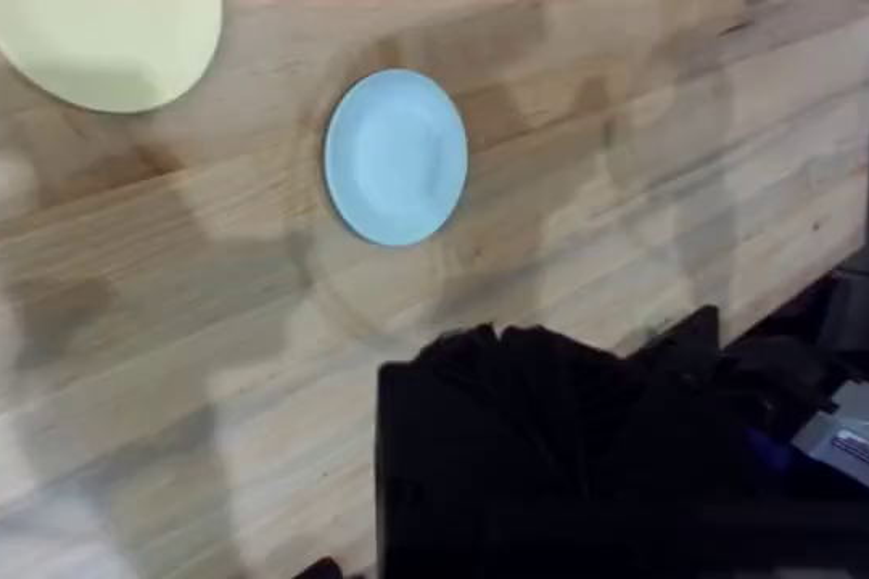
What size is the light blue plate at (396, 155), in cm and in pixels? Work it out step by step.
Real size ≈ 11.4 cm
Opposite edges: (395, 69), (395, 245)
Size in pixels = 245 - 69 = 176 px
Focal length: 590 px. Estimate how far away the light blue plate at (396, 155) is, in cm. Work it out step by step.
Distance = focal length * real size / size in pixels = 590 * 11.4 / 176 = 38.2 cm
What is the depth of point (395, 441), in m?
0.140
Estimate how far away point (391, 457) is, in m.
0.136
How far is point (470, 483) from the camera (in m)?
0.129
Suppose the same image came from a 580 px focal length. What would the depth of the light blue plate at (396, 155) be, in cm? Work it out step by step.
Distance = focal length * real size / size in pixels = 580 * 11.4 / 176 = 37.6 cm
